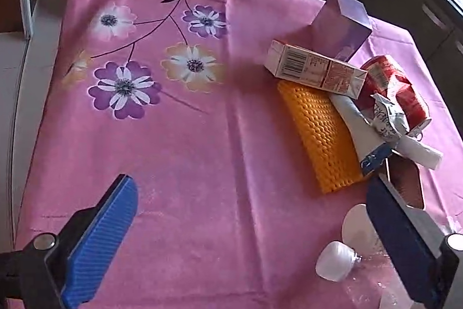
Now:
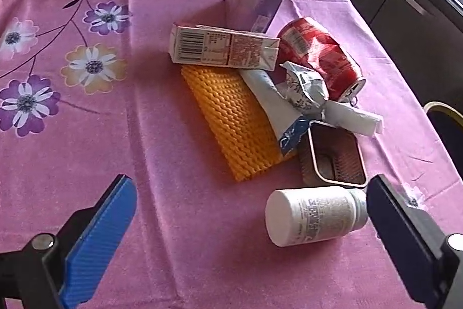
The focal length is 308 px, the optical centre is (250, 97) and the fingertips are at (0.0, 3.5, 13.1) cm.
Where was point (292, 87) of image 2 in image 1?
[378, 117]
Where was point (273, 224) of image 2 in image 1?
[348, 235]
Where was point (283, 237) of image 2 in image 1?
[356, 247]
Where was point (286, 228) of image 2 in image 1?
[359, 240]
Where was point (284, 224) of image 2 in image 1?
[358, 236]
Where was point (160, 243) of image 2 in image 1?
[252, 241]
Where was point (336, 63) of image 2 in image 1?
[410, 102]
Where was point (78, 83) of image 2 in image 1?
[179, 79]
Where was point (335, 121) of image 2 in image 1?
[404, 152]
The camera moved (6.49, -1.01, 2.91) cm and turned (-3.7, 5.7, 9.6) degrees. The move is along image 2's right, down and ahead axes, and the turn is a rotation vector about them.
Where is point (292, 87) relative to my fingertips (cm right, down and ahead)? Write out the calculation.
Same point in image 1: (378, 117)
Lens distortion: too large to triangulate
Depth ≈ 28.5 cm
Right of the camera = (x − centre x) × depth ÷ focal length = (292 − 250) × 28.5 ÷ 308 = 3.9 cm
Down from the camera = (y − centre y) × depth ÷ focal length = (87 − 97) × 28.5 ÷ 308 = -0.9 cm
Offset = (right, down, depth) − fingertips = (3.9, -0.9, 28.5) − (0.0, 3.5, 13.1) = (3.9, -4.4, 15.4) cm
If I closed now, would that point be between the fingertips? no
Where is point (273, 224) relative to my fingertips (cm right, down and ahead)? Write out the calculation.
Same point in image 1: (348, 235)
Lens distortion: too large to triangulate
Depth ≈ 23.4 cm
Right of the camera ≈ 1.8 cm
Down from the camera ≈ 10.3 cm
Offset = (right, down, depth) − fingertips = (1.8, 10.3, 23.4) − (0.0, 3.5, 13.1) = (1.8, 6.8, 10.3) cm
If I closed now, would that point be between the fingertips? no
